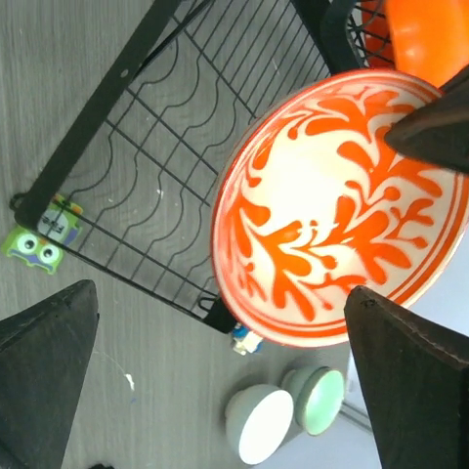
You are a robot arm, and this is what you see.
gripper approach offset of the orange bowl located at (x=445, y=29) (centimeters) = 18.2
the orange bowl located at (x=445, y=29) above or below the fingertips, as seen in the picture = above
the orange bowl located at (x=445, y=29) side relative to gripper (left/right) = right
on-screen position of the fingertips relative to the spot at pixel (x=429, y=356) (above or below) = above
